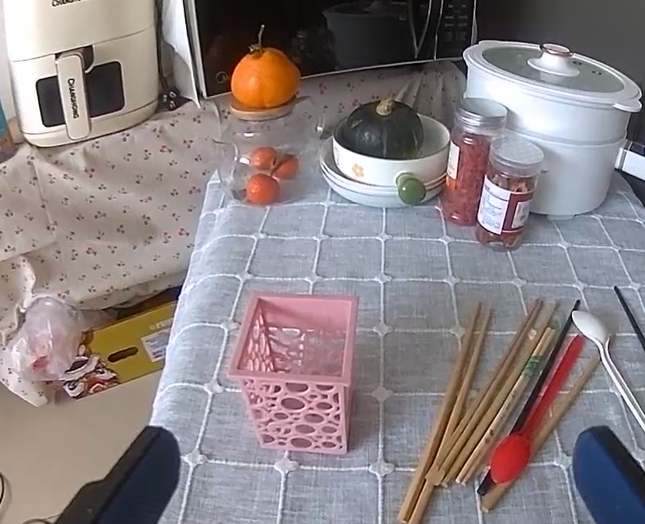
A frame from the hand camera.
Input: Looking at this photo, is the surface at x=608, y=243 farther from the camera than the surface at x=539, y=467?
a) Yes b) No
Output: a
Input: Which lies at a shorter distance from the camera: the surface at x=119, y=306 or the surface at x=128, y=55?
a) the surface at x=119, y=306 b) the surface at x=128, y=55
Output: b
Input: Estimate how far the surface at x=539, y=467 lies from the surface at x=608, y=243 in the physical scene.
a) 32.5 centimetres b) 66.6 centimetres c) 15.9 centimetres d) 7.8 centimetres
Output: a
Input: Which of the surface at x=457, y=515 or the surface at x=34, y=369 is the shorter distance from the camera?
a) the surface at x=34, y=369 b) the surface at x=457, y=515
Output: b
